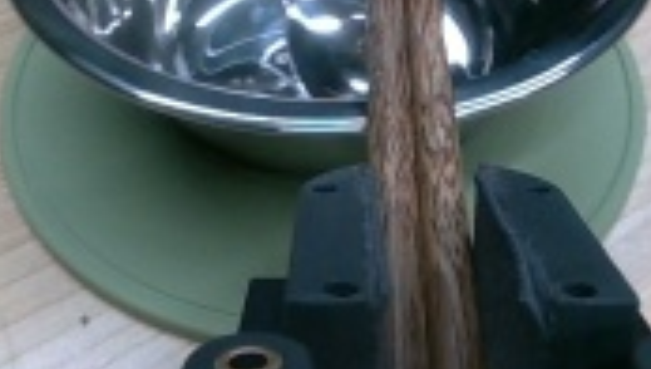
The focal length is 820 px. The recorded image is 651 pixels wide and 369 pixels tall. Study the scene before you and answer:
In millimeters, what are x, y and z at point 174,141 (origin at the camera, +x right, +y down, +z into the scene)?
(-35, -10, 193)

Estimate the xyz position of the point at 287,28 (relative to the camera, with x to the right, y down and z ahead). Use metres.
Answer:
(-0.009, -0.038, 0.200)

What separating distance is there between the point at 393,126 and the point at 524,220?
1.12 inches

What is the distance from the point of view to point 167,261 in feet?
0.566

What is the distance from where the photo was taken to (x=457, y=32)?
20.5 cm

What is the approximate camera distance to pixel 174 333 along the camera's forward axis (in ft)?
0.543

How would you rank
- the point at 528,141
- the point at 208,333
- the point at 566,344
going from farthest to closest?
1. the point at 528,141
2. the point at 208,333
3. the point at 566,344

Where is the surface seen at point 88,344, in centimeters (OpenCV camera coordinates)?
(-4.8, 3.2, 16.5)

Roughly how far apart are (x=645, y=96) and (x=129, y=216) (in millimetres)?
129

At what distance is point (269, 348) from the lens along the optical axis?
0.073m

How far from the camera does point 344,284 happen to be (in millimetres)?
79

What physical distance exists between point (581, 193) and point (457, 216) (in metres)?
0.093

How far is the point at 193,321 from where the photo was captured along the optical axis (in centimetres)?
16.4

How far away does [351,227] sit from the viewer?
89mm

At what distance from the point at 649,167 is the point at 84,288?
13.2 centimetres

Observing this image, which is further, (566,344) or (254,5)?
(254,5)

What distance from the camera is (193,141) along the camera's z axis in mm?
193

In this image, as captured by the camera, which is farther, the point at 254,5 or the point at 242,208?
the point at 254,5

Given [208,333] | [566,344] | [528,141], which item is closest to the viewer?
[566,344]

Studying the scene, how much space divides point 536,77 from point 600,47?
0.050 feet

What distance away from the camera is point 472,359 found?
3.53 inches

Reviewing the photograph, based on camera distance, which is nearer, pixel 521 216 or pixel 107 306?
pixel 521 216

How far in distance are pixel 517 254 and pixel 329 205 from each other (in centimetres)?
2.2
